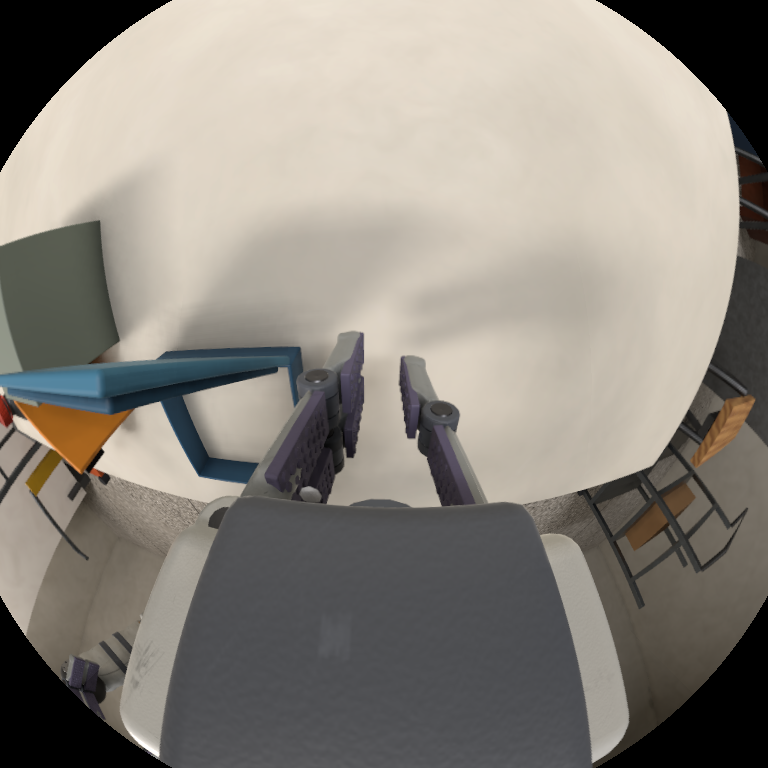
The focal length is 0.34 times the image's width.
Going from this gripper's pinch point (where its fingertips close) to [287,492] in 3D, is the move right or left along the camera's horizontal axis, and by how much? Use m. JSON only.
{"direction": "left", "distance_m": 0.022}

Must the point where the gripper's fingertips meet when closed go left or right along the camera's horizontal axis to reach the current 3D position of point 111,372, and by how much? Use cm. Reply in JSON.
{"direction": "left", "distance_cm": 5.3}

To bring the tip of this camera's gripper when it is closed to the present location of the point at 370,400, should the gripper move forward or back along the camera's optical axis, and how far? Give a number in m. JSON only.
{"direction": "forward", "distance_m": 0.091}

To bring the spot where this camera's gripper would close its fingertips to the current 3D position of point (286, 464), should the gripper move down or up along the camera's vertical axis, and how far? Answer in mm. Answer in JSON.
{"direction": "down", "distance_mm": 18}

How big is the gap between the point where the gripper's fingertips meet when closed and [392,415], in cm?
10.4

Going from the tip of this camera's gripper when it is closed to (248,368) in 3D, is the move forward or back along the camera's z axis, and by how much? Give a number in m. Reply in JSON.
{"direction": "back", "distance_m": 0.029}

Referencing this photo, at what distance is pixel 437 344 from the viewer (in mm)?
199

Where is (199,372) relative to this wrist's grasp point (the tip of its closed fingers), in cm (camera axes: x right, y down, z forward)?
(-5.5, -0.4, -6.6)

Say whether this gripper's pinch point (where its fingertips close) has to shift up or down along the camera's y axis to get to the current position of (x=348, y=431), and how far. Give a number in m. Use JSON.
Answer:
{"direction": "down", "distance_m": 0.019}

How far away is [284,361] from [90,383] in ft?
0.42

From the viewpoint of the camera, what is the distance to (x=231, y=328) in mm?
182

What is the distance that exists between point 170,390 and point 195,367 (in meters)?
0.01

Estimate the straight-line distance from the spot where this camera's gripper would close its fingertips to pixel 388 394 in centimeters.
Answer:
8.9

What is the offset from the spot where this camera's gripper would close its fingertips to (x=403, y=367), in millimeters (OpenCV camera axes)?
(11, -9, 0)

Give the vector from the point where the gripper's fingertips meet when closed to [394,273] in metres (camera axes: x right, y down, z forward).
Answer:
(0.008, -0.076, 0.037)

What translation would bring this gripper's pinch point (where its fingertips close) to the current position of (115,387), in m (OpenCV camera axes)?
(-0.053, 0.000, -0.099)

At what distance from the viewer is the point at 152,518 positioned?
1978mm

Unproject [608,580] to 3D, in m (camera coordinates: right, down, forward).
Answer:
(4.294, 3.758, 2.701)

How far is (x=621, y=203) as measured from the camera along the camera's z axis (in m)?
0.13
